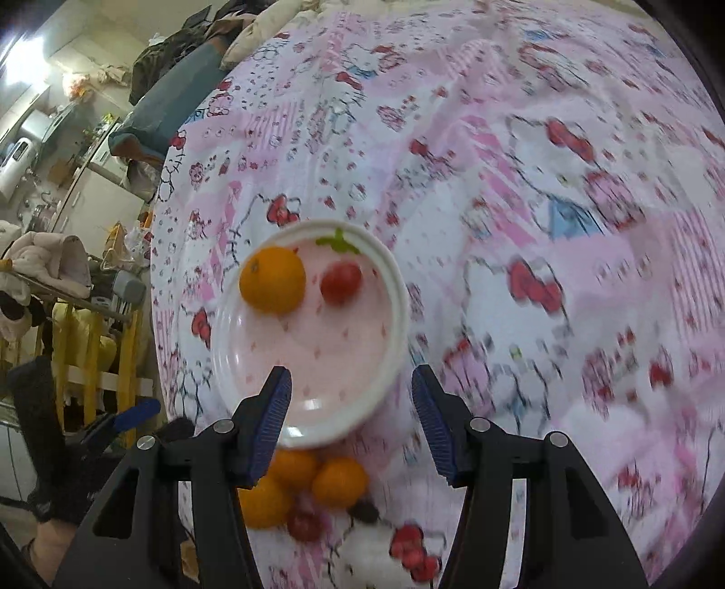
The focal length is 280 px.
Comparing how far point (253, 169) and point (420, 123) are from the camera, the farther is point (253, 169).
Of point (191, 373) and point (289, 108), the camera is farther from point (289, 108).
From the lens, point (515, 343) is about 6.2 in away.
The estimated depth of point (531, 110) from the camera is 7.4 in.
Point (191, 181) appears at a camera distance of 14.7 in.
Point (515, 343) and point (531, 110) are 9.2 in apart.
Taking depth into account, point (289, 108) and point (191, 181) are 7.7 in apart.
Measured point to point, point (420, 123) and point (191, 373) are 14.5 in apart.
